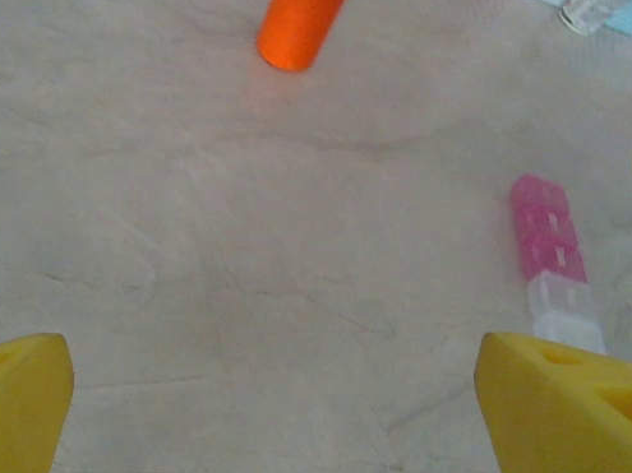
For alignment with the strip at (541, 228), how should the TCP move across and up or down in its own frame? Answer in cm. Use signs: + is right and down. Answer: +19.4, +12.1
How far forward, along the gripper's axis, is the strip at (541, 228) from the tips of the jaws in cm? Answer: 23.3
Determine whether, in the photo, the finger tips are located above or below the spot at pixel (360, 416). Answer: above
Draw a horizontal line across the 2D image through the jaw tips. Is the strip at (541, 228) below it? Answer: no
